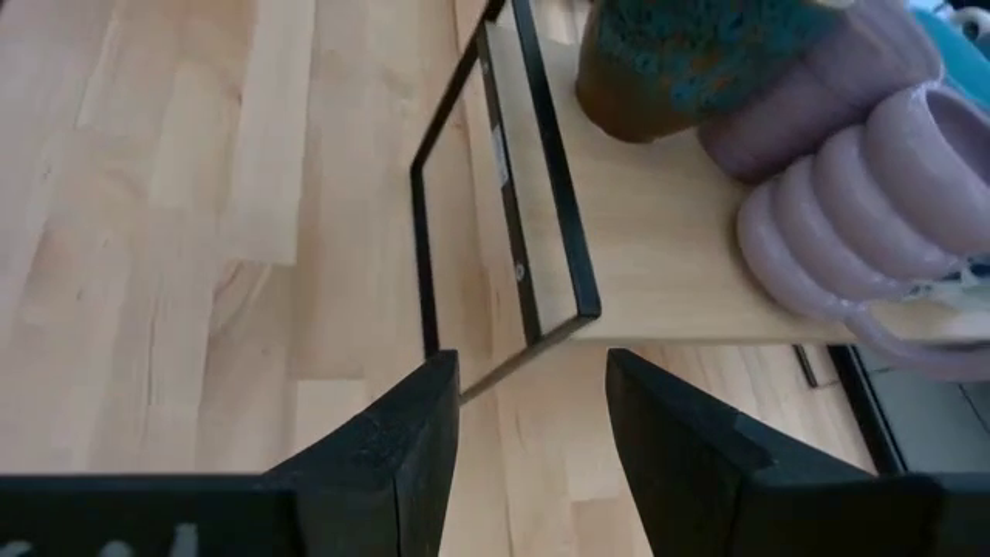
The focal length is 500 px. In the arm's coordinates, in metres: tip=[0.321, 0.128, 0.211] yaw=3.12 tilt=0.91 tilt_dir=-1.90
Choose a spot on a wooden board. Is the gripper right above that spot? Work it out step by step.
Wooden board: pixel (658, 200)
Where the gripper would land: (370, 479)
Offset right in the image ≈ 0.130 m
Offset up in the image ≈ 0.147 m
Image right, in the arm's axes = (cos(yaw), sin(yaw)) = (cos(3.12), sin(3.12)) = (-1.000, 0.022)
Image up, in the arm's axes = (-sin(yaw), cos(yaw)) = (-0.022, -1.000)
Move = offset right * image right + offset up * image up = 0.130 * (-1.000, 0.022) + 0.147 * (-0.022, -1.000) = (-0.133, -0.144) m
New position = tip + move = (0.321, 0.128) + (-0.133, -0.144) = (0.188, -0.016) m
Length of the move = sqrt((-0.133)^2 + (-0.144)^2) = 0.196 m
Lined up (within 0.02 m)? 0.196 >= 0.02, so no
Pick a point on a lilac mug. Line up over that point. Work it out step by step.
Lilac mug: pixel (868, 222)
Where the gripper would land: (370, 479)
Offset right in the image ≈ 0.181 m
Offset up in the image ≈ 0.096 m
Image right, in the arm's axes = (cos(yaw), sin(yaw)) = (cos(3.12), sin(3.12)) = (-1.000, 0.022)
Image up, in the arm's axes = (-sin(yaw), cos(yaw)) = (-0.022, -1.000)
Move = offset right * image right + offset up * image up = 0.181 * (-1.000, 0.022) + 0.096 * (-0.022, -1.000) = (-0.183, -0.092) m
New position = tip + move = (0.321, 0.128) + (-0.183, -0.092) = (0.138, 0.036) m
Length of the move = sqrt((-0.183)^2 + (-0.092)^2) = 0.205 m
Lined up before moving (within 0.02 m)? 0.205 >= 0.02, so no
